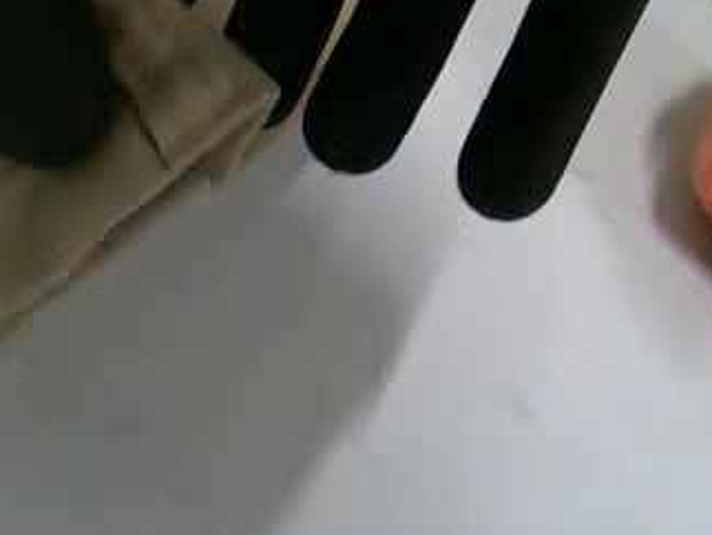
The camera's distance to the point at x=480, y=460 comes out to eighteen centimetres.
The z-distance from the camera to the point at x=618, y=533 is nineteen centimetres.
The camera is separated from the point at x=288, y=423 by sixteen centimetres.
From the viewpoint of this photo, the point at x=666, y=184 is thirty-two centimetres away.
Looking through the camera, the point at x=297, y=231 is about nineteen centimetres away.
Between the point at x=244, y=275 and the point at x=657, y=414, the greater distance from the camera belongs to the point at x=657, y=414.
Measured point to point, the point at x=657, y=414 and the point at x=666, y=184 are twelve centimetres apart.
